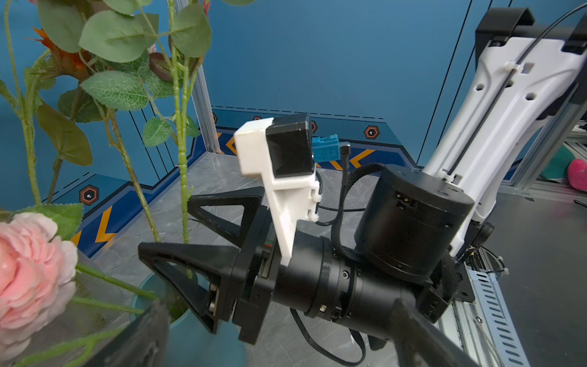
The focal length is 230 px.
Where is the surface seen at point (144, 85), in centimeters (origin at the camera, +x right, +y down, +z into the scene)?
(-13.1, -8.0, 19.1)

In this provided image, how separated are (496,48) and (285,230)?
23.7cm

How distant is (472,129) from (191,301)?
27.2 cm

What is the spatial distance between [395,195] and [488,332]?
1.406 feet

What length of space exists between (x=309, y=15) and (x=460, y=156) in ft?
1.864

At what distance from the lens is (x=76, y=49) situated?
0.689 feet

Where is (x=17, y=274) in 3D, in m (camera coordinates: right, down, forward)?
(-0.156, 0.048, 0.119)

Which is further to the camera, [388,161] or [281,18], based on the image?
[388,161]

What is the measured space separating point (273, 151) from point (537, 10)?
2.341ft

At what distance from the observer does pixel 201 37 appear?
0.618 feet

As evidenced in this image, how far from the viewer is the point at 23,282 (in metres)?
0.119

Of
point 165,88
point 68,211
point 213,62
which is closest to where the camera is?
point 68,211

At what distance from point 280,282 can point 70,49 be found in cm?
28.4

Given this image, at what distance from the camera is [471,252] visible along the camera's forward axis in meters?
0.508

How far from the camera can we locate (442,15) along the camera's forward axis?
544 mm

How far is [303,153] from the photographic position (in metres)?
0.132

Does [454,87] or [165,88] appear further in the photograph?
[454,87]

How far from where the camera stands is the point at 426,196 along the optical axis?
0.141m

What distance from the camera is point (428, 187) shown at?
151 mm

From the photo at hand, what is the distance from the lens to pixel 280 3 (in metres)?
0.610

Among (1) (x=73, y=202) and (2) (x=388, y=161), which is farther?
(2) (x=388, y=161)

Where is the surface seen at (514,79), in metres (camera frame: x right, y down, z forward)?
(0.184, -0.081, 0.200)

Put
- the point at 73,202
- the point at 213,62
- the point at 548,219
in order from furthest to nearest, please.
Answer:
the point at 213,62
the point at 548,219
the point at 73,202
